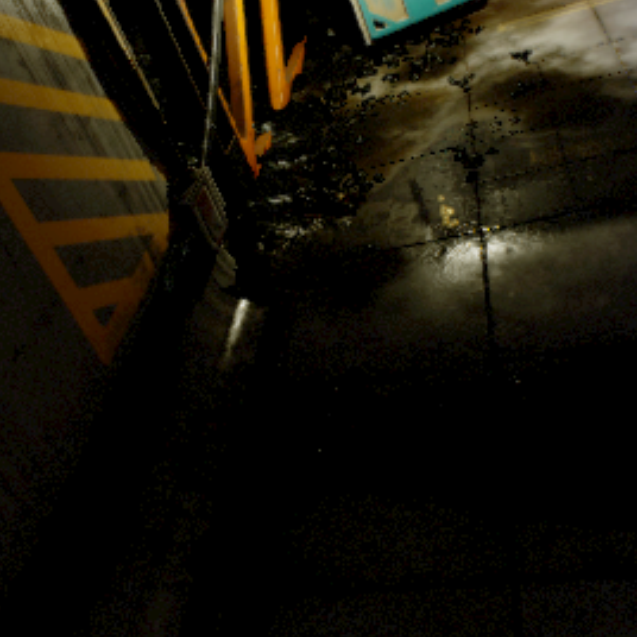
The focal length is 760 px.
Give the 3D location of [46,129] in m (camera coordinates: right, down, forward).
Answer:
(-1.63, -1.15, 4.35)

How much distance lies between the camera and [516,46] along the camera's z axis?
8622 millimetres

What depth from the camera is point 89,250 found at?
15.1ft

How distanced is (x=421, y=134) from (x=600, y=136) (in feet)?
5.94

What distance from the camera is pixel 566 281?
17.5ft

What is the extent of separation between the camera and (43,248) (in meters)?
4.18

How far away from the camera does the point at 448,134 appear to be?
24.7ft

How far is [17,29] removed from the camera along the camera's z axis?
421 cm

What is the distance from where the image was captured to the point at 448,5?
968cm

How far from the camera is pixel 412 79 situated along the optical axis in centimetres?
885

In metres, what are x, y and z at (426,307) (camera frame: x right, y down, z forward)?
(0.77, -0.12, 5.61)

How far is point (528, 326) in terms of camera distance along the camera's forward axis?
5.13m

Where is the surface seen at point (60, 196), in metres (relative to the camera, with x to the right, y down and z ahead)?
(-1.54, -0.75, 4.40)
